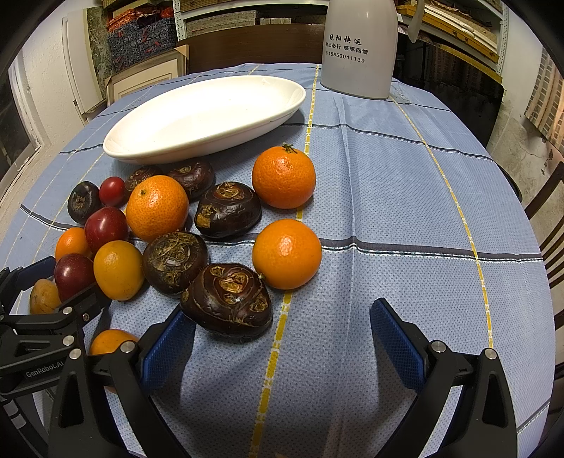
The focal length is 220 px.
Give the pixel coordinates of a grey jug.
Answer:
(359, 49)

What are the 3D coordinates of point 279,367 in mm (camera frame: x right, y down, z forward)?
(-2, 65, 98)

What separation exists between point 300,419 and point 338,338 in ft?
0.159

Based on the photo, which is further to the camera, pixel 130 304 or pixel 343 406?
pixel 130 304

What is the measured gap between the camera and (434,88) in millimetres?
1352

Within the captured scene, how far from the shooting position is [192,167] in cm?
15.7

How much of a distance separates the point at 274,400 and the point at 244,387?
0.017m

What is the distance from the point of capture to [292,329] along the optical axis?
0.109m

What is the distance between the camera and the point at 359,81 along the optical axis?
0.931ft

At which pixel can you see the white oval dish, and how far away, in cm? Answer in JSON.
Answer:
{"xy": [204, 116], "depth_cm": 24.2}

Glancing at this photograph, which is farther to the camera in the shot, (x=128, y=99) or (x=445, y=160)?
(x=128, y=99)

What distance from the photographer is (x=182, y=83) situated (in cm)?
40.8

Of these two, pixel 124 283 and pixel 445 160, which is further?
pixel 445 160

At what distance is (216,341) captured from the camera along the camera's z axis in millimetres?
104

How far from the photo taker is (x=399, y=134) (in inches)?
8.99

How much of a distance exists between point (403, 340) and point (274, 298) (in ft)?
0.234

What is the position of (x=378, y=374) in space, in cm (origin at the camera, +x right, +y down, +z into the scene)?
(5.0, 7.2, 9.1)

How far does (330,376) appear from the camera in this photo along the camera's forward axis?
0.302 ft

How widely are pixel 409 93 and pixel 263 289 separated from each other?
0.517 m
